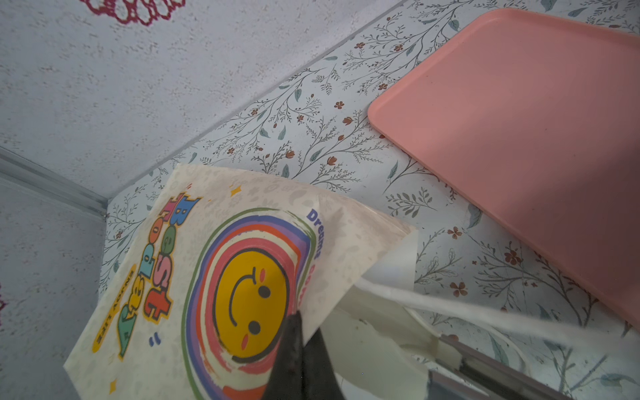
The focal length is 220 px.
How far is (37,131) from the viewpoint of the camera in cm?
39.1

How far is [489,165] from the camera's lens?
25.7 cm

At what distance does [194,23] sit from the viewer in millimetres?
379

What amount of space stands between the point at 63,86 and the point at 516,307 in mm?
655

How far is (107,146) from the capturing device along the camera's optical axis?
0.454 metres

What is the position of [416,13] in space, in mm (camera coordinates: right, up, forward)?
(217, 325, 423)

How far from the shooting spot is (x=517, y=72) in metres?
0.294

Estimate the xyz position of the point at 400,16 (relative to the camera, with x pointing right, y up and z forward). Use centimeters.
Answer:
(19.3, 33.0, 43.5)

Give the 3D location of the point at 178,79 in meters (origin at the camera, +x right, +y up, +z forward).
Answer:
(-0.231, 0.210, 0.425)

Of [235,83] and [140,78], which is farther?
[235,83]

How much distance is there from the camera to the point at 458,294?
218 mm

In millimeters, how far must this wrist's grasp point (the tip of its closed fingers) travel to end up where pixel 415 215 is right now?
219

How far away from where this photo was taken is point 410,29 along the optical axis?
16.09 inches

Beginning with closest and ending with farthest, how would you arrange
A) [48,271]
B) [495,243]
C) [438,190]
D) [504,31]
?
[495,243], [438,190], [504,31], [48,271]

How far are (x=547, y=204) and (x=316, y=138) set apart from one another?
0.283 meters

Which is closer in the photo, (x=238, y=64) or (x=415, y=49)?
(x=415, y=49)

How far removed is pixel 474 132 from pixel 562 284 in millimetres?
168

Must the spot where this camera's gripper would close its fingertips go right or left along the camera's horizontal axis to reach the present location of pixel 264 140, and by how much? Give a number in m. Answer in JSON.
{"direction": "left", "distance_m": 0.066}

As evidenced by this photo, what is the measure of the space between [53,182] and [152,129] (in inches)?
8.20

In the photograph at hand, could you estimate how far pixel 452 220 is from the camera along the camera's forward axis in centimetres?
24.8

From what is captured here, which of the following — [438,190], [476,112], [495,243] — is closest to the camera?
[495,243]

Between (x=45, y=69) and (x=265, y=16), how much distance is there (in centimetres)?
35.6

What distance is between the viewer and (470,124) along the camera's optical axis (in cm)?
28.5

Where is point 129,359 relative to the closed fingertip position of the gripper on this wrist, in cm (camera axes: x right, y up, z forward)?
(-11.5, -5.1, 5.8)

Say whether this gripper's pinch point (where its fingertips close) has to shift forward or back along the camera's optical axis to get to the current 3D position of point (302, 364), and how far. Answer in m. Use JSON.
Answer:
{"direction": "back", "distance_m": 0.022}

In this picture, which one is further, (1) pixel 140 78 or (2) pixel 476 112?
(1) pixel 140 78

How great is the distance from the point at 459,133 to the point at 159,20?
1.548 feet
